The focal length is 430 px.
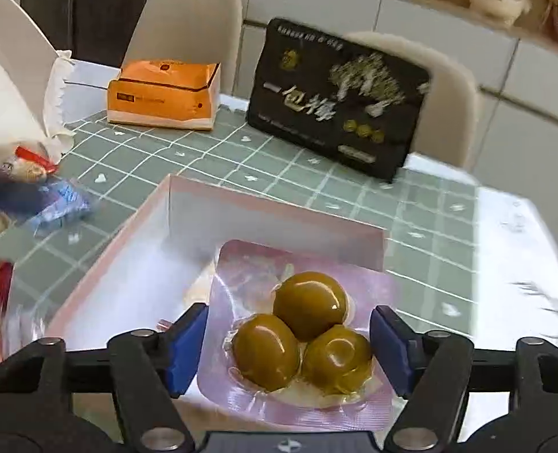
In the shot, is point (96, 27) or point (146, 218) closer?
point (146, 218)

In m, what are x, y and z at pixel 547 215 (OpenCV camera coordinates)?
(0.862, -0.030, 1.178)

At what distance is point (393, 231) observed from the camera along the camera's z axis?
455mm

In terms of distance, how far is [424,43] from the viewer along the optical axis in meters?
1.098

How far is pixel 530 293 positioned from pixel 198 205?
1.153ft

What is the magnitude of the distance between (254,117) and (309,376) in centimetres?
51.6

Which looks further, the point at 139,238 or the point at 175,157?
the point at 175,157

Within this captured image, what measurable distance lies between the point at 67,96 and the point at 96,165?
25.4cm

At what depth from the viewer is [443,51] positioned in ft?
3.573

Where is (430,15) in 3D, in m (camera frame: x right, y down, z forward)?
(0.429, -0.596, 1.051)

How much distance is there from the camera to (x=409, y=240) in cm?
44.7

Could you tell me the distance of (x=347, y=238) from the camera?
35.8 centimetres

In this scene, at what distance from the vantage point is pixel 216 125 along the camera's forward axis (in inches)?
23.35

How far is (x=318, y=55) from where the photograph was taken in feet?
1.702

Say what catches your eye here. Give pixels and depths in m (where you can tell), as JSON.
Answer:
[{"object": "pale snack", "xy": [201, 280]}, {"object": "open pink box", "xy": [167, 222], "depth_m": 0.366}]

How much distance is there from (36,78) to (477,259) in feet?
2.174

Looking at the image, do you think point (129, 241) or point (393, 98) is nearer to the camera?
point (129, 241)

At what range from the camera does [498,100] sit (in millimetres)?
1083
